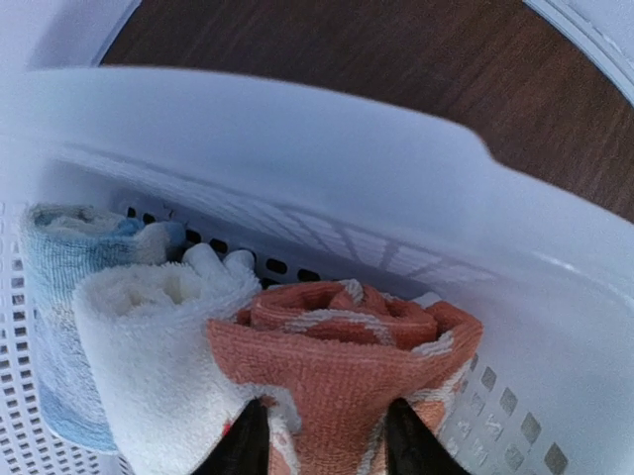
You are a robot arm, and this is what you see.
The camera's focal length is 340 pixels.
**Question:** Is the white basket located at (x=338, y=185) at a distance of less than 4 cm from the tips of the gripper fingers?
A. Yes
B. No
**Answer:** B

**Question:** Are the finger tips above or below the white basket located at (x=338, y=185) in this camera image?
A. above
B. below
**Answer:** B

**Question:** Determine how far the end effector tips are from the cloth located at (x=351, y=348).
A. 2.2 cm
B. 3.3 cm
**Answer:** B

